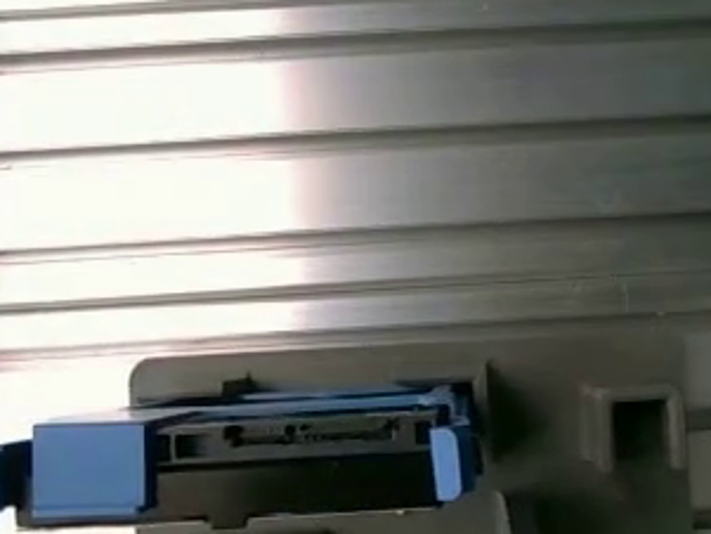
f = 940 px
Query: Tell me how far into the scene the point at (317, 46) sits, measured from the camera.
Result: About 38.5 cm.
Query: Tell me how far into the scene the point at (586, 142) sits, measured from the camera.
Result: About 36.9 cm.
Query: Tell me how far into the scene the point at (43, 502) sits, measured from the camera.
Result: About 22.2 cm.
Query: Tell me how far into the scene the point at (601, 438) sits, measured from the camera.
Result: About 31.8 cm.
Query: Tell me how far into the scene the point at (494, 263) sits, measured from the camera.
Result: About 37.0 cm.
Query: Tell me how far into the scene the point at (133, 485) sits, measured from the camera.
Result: About 22.1 cm.
